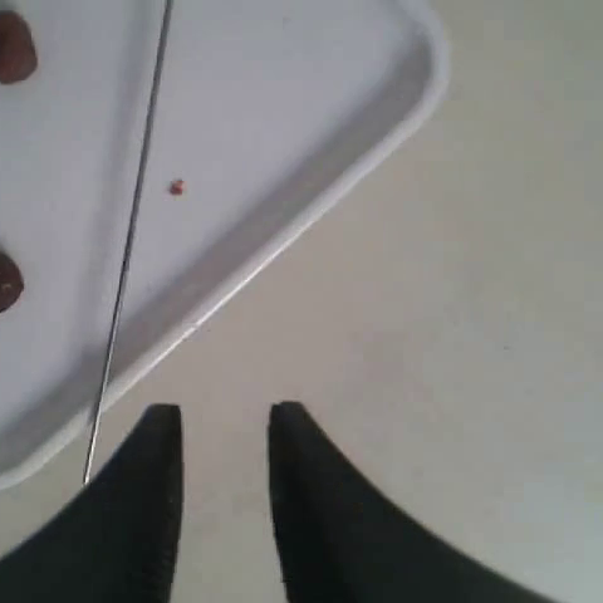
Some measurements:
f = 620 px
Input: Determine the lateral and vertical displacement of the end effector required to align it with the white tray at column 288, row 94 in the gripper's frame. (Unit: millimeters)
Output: Right 25 millimeters and up 56 millimeters.
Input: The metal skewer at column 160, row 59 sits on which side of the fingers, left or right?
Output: Left.
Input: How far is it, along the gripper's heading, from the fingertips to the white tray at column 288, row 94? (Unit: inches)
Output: 5.5 inches.
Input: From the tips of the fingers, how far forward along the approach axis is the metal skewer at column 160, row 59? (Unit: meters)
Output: 0.146 meters.
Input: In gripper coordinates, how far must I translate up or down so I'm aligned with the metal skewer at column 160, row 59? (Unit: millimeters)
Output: Up 68 millimeters.
